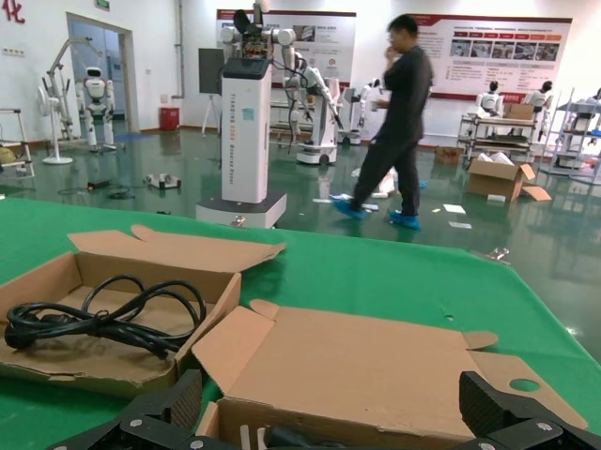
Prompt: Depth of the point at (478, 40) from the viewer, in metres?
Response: 6.068 metres.

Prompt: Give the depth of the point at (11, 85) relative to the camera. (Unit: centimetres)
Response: 454.6 centimetres.

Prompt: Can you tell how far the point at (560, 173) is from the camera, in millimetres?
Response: 5731 millimetres.

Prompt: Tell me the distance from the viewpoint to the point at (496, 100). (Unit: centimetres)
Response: 588.0 centimetres.

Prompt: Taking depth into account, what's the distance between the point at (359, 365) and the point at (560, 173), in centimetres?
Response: 675.6 centimetres.

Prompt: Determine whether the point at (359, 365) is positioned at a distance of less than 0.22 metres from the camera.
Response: Nope.

